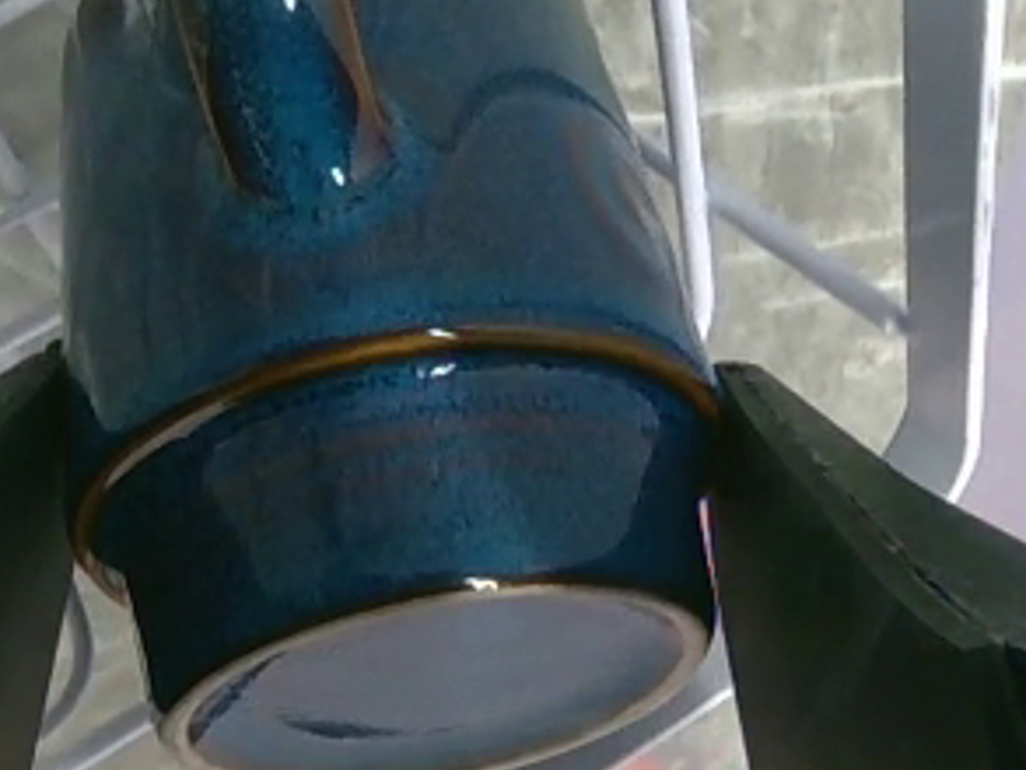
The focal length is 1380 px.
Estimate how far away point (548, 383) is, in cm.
11.6
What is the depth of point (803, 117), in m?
0.297
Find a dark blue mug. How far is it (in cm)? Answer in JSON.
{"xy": [362, 264], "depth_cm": 11.5}
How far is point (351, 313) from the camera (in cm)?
11.3
